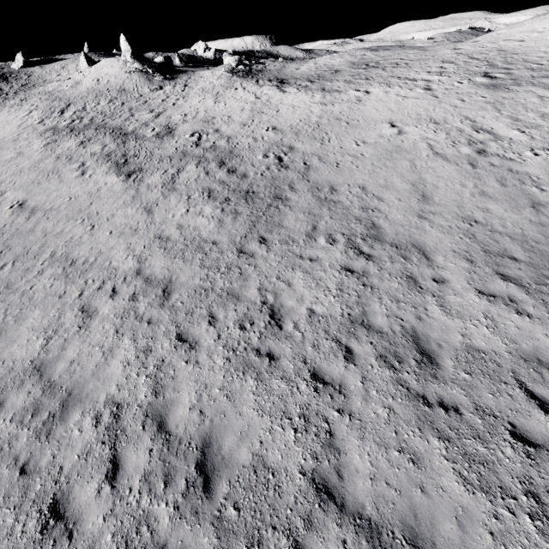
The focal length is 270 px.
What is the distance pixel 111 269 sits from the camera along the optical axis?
10.9 metres

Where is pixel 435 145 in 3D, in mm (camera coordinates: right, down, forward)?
(9229, -7407, 15750)

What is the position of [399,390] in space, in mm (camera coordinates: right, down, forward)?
(2902, 2703, 6383)

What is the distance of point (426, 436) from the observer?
5.64m

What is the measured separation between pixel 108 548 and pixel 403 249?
10.9 m

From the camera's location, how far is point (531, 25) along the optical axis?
27.2 m

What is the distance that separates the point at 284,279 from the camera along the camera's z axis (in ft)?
31.2

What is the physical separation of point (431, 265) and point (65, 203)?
1833 centimetres

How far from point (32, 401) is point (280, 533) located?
6.89m

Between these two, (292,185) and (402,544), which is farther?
(292,185)

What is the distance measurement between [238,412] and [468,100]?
24.9 m

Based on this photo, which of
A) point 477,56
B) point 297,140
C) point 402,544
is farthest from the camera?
point 477,56

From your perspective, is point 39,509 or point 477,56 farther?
point 477,56

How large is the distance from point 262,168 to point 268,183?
1.78m

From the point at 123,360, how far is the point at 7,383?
126 inches

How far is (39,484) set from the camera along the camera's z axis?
18.6 feet

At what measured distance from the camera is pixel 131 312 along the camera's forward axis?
905 centimetres

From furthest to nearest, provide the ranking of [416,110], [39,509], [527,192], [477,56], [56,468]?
[477,56] > [416,110] > [527,192] > [56,468] > [39,509]

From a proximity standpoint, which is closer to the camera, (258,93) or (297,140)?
(297,140)

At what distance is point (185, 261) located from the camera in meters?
10.7

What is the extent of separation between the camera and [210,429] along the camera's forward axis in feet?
20.2

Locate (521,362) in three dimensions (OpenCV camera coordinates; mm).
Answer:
(5956, 2123, 6629)

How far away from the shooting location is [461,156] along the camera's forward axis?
47.9 ft
